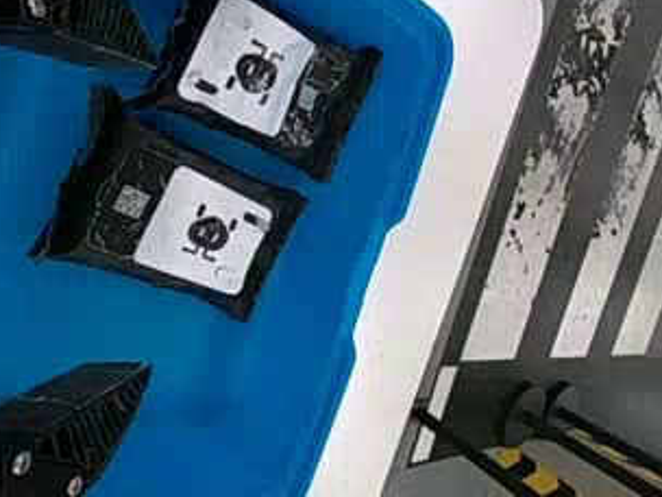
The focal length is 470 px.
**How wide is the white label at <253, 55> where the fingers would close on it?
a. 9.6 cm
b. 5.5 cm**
b.

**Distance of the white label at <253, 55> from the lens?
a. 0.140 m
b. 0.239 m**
b.

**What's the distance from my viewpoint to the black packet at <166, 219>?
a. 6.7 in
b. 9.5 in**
b.

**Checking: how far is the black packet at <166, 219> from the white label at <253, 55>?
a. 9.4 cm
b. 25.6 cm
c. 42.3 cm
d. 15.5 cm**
a.

